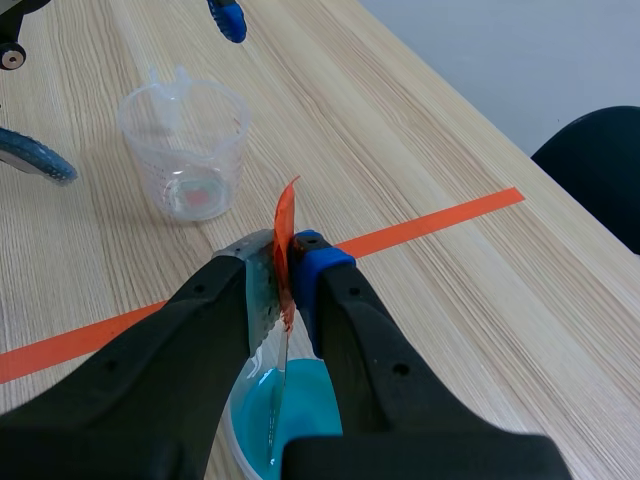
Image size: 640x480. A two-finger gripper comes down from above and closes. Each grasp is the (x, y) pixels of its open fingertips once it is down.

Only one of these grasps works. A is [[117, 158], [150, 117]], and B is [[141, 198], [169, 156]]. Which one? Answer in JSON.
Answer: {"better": "B", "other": "finger_hits_object"}

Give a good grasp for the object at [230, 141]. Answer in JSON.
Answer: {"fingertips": [[207, 151], [261, 186]]}

